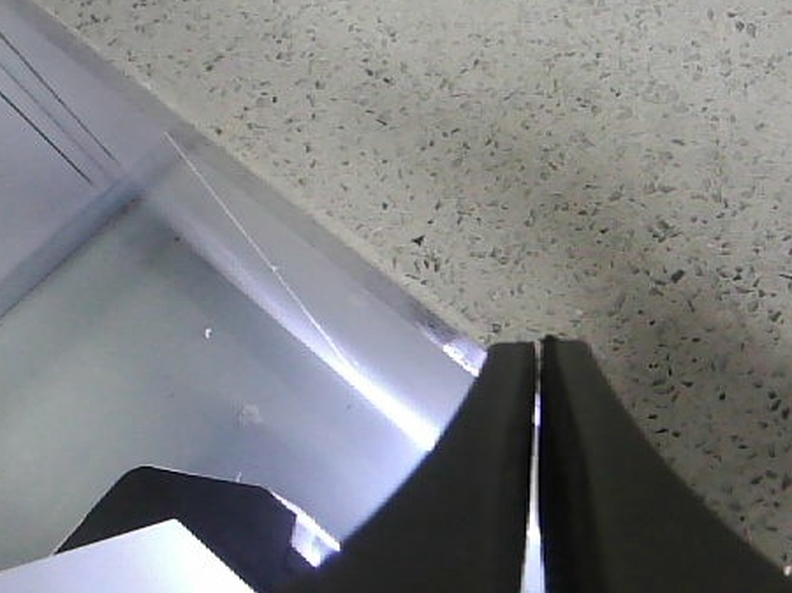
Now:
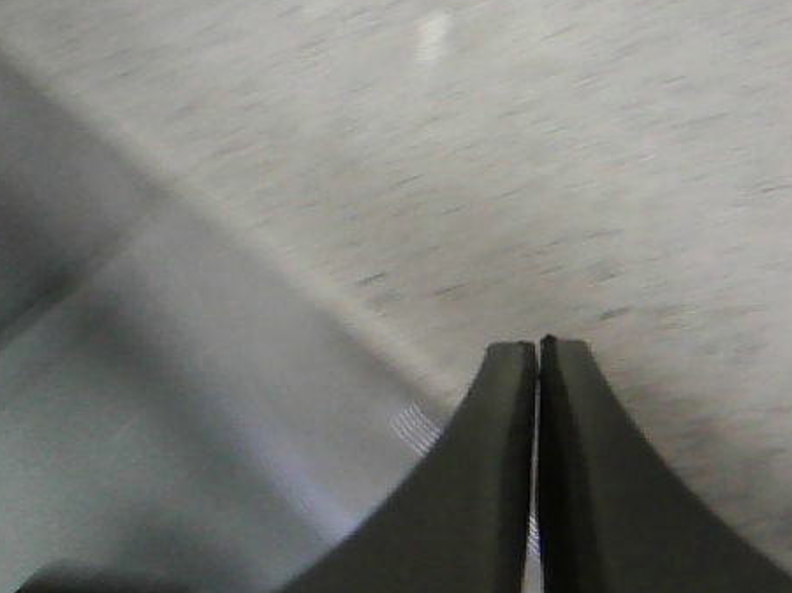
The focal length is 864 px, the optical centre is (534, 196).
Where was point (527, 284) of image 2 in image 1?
[575, 245]
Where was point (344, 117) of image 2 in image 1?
[376, 65]
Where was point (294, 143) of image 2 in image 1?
[325, 95]
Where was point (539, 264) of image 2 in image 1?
[588, 223]
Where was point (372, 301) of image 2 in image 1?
[411, 267]
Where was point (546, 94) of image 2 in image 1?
[592, 34]
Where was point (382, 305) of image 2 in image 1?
[422, 270]
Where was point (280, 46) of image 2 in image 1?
out of view
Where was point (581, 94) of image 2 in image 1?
[631, 33]
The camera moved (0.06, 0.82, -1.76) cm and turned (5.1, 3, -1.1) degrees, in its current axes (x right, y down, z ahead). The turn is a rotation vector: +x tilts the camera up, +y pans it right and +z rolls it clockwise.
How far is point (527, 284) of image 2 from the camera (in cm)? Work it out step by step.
In image 1: (575, 245)
Lens distortion: small
With the camera's turn undone = (575, 245) rotated by (-5.1, -3, 1.1) degrees = (528, 323)
Shift in y = 323 - 284 = 39 px
Pixels from centre = 323 - 196 = 127 px
Depth = (focal length · move down - pixels from centre · move ahead) / shift = (864 · 0.82 - 127 · (-1.76)) / 39 = (708.48 - (-223.52)) / 39 = 932 / 39 = 23.9 cm
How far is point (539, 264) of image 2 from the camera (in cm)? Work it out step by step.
In image 1: (588, 223)
Lens distortion: small
With the camera's turn undone = (588, 223) rotated by (-5.1, -3, 1.1) degrees = (542, 301)
Shift in y = 301 - 264 = 37 px
Pixels from centre = 301 - 196 = 105 px
Depth = (focal length · move down - pixels from centre · move ahead) / shift = (864 · 0.82 - 105 · (-1.76)) / 37 = (708.48 - (-184.8)) / 37 = 893.28 / 37 = 24.1 cm
